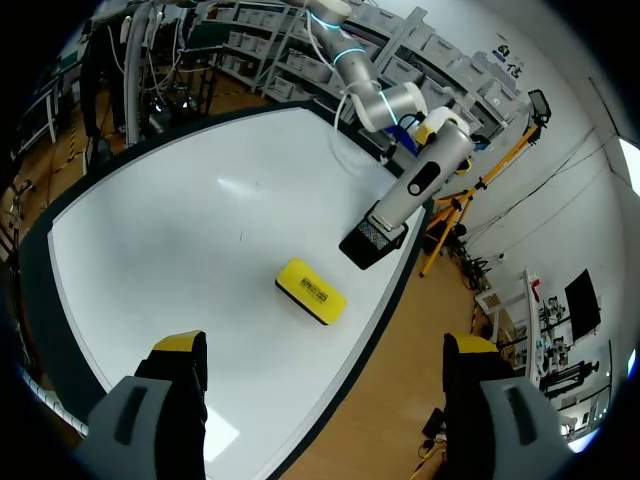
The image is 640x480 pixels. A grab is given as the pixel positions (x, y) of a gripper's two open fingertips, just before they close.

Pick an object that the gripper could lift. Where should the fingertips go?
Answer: [[293, 315], [320, 274]]

